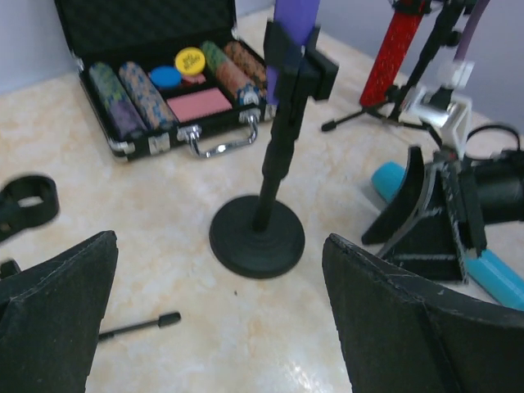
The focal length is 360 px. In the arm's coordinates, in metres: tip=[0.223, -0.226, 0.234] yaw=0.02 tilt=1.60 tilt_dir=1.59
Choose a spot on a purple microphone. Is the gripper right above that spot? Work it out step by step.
Purple microphone: pixel (295, 16)
Spot straight below the gripper: (206, 384)
Error right in the image ≈ 0.058 m
Error up in the image ≈ 0.186 m
Image right, in the arm's axes = (cos(yaw), sin(yaw)) = (cos(0.02), sin(0.02)) = (1.000, 0.020)
Image up, in the arm's axes = (-sin(yaw), cos(yaw)) = (-0.020, 1.000)
Move = error right * image right + error up * image up = 0.058 * (1.000, 0.020) + 0.186 * (-0.020, 1.000) = (0.054, 0.187) m
New position = tip + move = (0.223, -0.226) + (0.054, 0.187) = (0.277, -0.039) m
Distance to move = sqrt(0.054^2 + 0.187^2) = 0.195 m
Lined up (within 0.02 m)? 0.195 >= 0.02, so no
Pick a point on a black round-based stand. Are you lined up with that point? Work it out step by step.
Black round-based stand: pixel (259, 254)
Spot straight below the gripper: (206, 384)
Error right in the image ≈ 0.055 m
Error up in the image ≈ 0.125 m
Image right, in the arm's axes = (cos(yaw), sin(yaw)) = (cos(0.02), sin(0.02)) = (1.000, 0.020)
Image up, in the arm's axes = (-sin(yaw), cos(yaw)) = (-0.020, 1.000)
Move = error right * image right + error up * image up = 0.055 * (1.000, 0.020) + 0.125 * (-0.020, 1.000) = (0.052, 0.126) m
New position = tip + move = (0.223, -0.226) + (0.052, 0.126) = (0.275, -0.100) m
Distance to move = sqrt(0.052^2 + 0.126^2) = 0.136 m
Lined up (within 0.02 m)? 0.136 >= 0.02, so no
